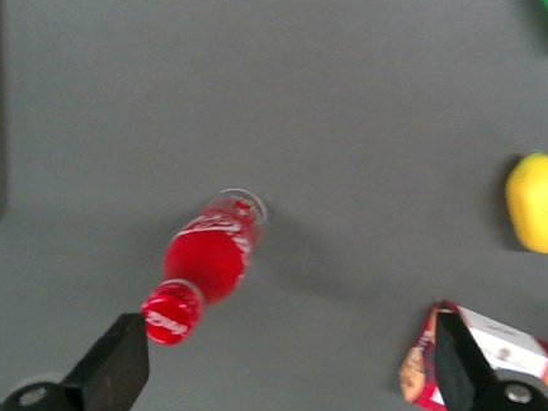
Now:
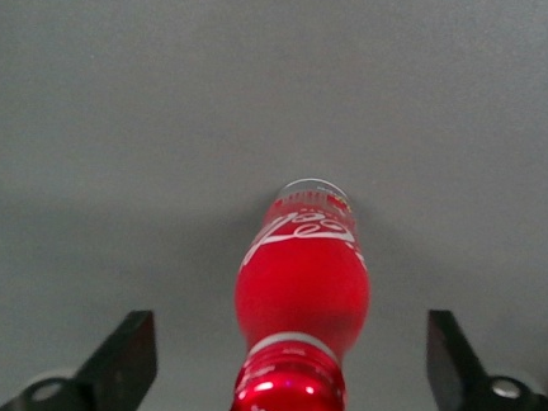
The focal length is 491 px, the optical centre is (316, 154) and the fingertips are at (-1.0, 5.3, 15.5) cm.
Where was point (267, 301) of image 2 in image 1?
[171, 264]
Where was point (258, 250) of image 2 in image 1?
[176, 238]
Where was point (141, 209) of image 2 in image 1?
[120, 215]
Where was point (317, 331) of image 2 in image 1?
[195, 280]
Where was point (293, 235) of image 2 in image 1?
[194, 229]
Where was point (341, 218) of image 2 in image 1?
[238, 216]
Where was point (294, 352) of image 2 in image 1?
[176, 288]
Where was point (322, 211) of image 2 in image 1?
[223, 213]
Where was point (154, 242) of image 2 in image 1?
[130, 237]
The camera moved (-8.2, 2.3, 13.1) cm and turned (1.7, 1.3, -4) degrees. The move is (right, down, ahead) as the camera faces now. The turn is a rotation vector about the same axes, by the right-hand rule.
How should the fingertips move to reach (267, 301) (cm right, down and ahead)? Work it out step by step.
Match in image 1: (171, 264)
Lens distortion: small
Without the rotation = (171, 264) rotated by (-1.7, -1.3, 4) degrees = (150, 269)
Parallax in x = 150 - 267 = -117 px
Pixels from centre = 150 - 316 = -166 px
Depth = (focal length * move right - pixels from centre * move ahead) / parallax = (491 * (-8.2) - (-166) * 13.1) / (-117) = (-4026.2 - (-2174.6)) / (-117) = -1851.6 / (-117) = 15.8 cm
Right of the camera = (x - centre x) * depth / focal length = (267 - 316) * 15.8 / 491 = -1.6 cm
Down from the camera = (y - centre y) * depth / focal length = (301 - 154) * 15.8 / 491 = 4.7 cm
From the fingertips = (right, down, depth) - fingertips = (-1.6, 4.7, 15.8) - (-1.0, 5.3, 15.5) = (-0.6, -0.6, 0.3) cm
If I closed now, would that point be between the fingertips? yes
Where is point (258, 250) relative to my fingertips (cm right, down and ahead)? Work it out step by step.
Match in image 1: (176, 238)
Lens distortion: small
Without the rotation = (176, 238) rotated by (-1.7, -1.3, 4) degrees = (157, 243)
Parallax in x = 157 - 258 = -101 px
Pixels from centre = 157 - 316 = -159 px
Depth = (focal length * move right - pixels from centre * move ahead) / parallax = (491 * (-8.2) - (-159) * 13.1) / (-101) = (-4026.2 - (-2082.9)) / (-101) = -1943.3 / (-101) = 19.2 cm
Right of the camera = (x - centre x) * depth / focal length = (258 - 316) * 19.2 / 491 = -2.3 cm
Down from the camera = (y - centre y) * depth / focal length = (250 - 154) * 19.2 / 491 = 3.8 cm
From the fingertips = (right, down, depth) - fingertips = (-2.3, 3.8, 19.2) - (-1.0, 5.3, 15.5) = (-1.3, -1.5, 3.7) cm
If I closed now, would that point be between the fingertips? no
